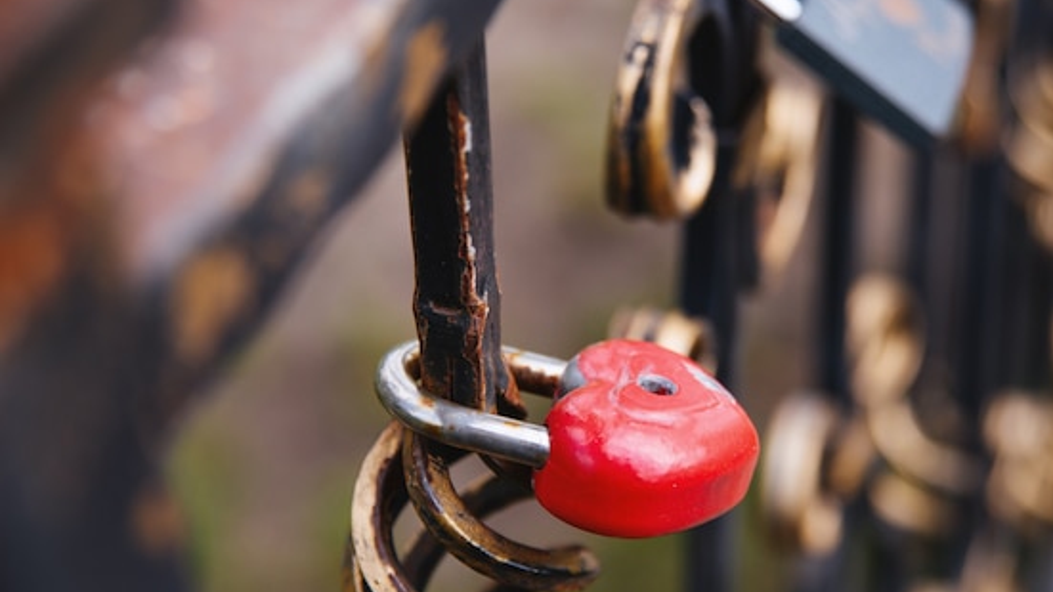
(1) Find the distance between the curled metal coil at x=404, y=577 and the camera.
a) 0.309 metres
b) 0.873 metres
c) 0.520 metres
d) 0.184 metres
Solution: c
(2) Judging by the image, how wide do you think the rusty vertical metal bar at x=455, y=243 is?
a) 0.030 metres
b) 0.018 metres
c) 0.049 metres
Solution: b
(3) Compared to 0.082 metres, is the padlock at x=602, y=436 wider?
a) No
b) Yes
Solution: a
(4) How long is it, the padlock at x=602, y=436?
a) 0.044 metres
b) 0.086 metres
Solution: b
